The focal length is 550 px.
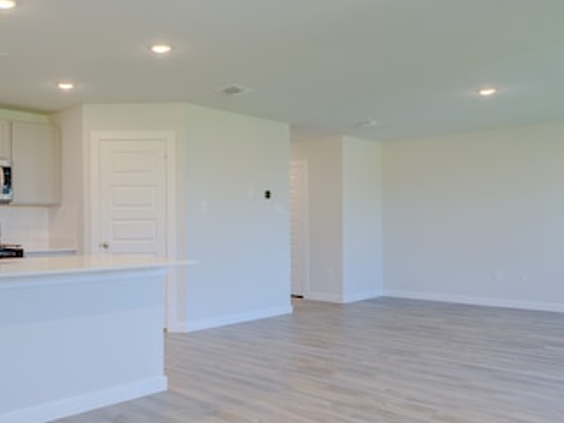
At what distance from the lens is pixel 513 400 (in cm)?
379

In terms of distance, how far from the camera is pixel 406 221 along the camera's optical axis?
8.89 m

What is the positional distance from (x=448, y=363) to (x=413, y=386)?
834mm

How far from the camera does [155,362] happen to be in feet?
12.0

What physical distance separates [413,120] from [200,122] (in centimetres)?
282

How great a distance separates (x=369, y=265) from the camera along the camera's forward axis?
8810mm

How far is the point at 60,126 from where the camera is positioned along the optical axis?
589cm

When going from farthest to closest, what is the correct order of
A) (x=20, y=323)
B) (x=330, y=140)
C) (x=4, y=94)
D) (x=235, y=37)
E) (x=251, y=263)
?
(x=330, y=140) > (x=251, y=263) > (x=4, y=94) > (x=235, y=37) > (x=20, y=323)

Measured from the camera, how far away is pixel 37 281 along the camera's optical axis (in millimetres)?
2941

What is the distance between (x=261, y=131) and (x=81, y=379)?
13.6 ft

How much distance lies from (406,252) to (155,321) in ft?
19.4

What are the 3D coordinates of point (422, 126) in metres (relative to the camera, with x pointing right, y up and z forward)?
(1.78, 1.11, 7.64)

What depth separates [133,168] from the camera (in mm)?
5629

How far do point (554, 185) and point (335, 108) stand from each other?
3.30 meters

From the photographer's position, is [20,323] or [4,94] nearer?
[20,323]

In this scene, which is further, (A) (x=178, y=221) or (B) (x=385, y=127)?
(B) (x=385, y=127)

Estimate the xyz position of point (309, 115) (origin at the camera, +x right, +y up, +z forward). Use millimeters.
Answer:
(285, 1118, 6622)

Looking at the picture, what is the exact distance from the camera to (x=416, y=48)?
4280mm

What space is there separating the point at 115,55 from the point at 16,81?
1.25 m

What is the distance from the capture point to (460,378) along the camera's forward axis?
4.30 metres

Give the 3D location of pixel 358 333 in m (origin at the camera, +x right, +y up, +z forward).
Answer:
(0.77, -1.28, 5.89)

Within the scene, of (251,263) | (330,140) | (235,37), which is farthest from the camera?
(330,140)

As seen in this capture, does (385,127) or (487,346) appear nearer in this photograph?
(487,346)
